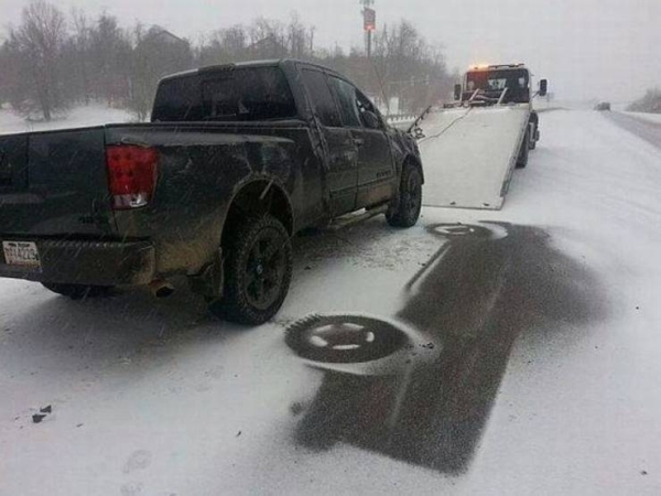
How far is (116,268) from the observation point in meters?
2.84

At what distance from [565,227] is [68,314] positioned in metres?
6.01

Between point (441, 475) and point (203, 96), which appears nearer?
point (441, 475)

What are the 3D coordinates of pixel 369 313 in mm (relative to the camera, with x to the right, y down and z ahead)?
(313, 524, 4102)

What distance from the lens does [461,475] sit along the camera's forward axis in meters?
2.30

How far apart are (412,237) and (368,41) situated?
2248 inches

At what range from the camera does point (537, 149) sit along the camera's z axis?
15.4 metres

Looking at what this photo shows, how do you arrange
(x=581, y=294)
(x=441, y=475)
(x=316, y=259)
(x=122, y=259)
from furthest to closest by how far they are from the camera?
1. (x=316, y=259)
2. (x=581, y=294)
3. (x=122, y=259)
4. (x=441, y=475)

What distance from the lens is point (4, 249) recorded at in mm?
3170

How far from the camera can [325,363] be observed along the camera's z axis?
3.31 metres

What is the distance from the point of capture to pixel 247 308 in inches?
144

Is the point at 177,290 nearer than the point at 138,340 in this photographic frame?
No

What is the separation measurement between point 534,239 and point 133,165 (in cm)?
502

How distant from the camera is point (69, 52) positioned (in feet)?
195

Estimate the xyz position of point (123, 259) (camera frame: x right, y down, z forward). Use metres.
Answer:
(-1.14, 0.06, 2.82)

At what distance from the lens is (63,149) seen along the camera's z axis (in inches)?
113

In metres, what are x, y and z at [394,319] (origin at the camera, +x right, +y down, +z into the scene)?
(0.50, 0.55, 4.00)

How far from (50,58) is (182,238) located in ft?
197

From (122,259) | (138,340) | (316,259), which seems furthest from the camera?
(316,259)

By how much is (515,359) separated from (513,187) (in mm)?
7107

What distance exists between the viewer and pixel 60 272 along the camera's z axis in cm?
298

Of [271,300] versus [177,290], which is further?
[177,290]

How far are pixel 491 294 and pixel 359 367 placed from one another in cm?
179
